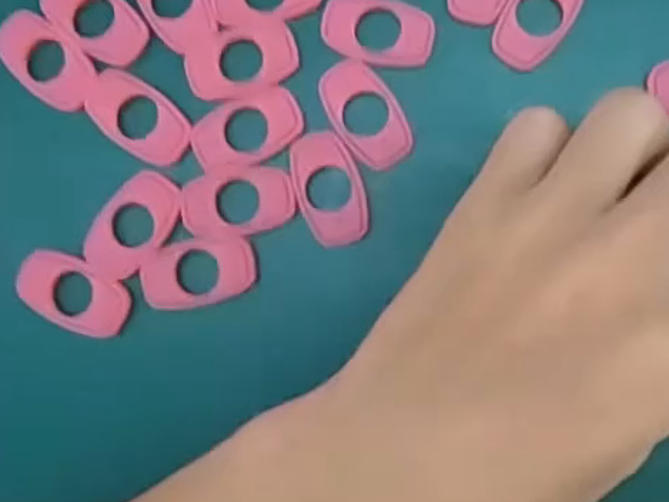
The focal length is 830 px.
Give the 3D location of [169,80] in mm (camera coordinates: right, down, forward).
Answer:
(-48, -50, 243)

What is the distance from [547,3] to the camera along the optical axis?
0.733 feet

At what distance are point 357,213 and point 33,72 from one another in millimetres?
106

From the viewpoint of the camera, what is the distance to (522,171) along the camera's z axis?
187mm

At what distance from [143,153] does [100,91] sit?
23 mm

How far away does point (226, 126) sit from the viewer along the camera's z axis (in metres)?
0.241

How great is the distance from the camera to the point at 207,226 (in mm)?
240

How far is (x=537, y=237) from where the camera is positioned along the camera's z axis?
17.5 cm

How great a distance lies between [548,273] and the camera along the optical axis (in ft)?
0.557

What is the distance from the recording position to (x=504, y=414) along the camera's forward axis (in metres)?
0.164

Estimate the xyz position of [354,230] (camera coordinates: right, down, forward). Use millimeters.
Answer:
(6, -6, 236)

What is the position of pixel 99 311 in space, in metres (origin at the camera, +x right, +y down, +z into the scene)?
(-0.067, 0.017, 0.247)

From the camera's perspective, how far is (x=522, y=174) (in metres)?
0.187

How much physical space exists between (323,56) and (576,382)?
122mm

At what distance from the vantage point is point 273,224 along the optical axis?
240mm
